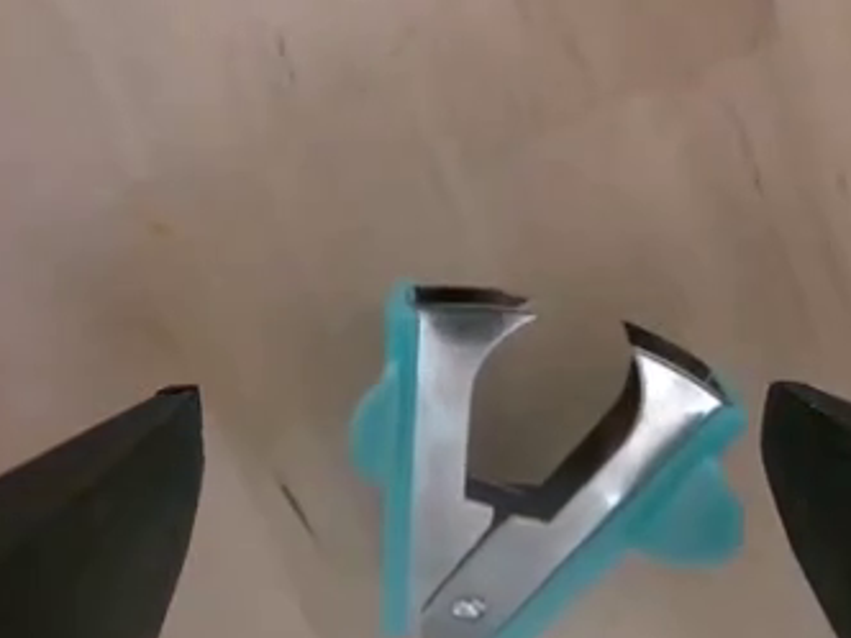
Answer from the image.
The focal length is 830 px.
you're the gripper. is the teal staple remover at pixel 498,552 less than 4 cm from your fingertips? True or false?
true
